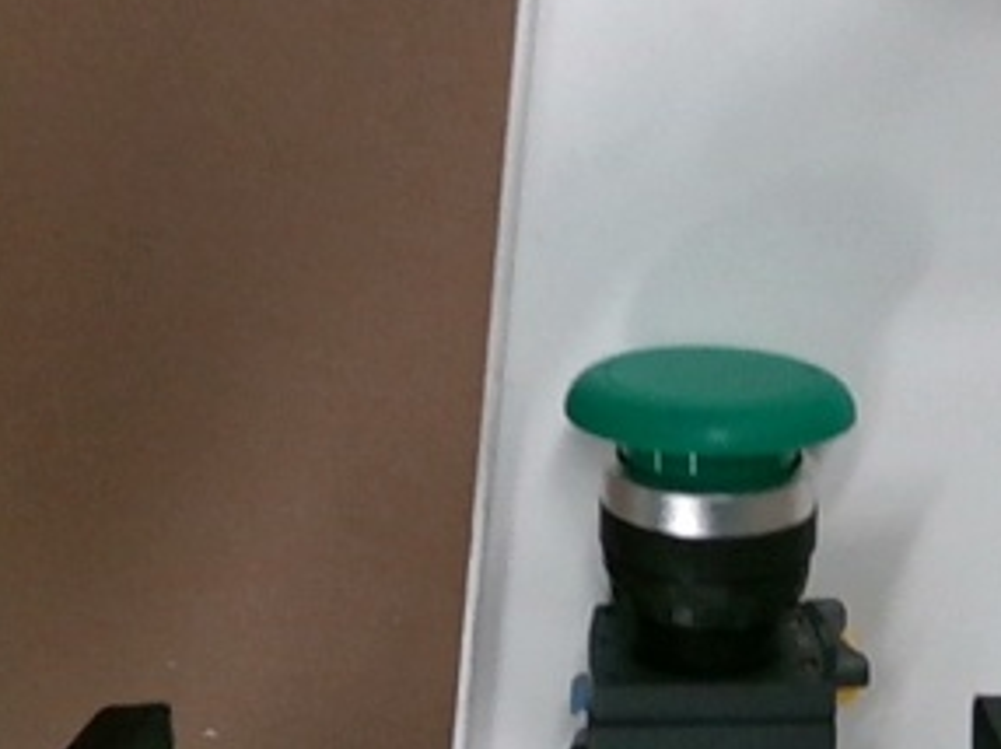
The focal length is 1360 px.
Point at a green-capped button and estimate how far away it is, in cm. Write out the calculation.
Position in the image: (705, 418)
Opposite edges: (572, 420), (852, 420)
Span in pixels = 852 − 572 = 280 px
True span ≈ 3.5 cm
Depth = focal length × true span / span in pixels = 1360 × 3.5 / 280 = 17.0 cm
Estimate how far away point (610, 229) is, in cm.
19.9
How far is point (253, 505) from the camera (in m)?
0.287
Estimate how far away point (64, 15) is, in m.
0.275
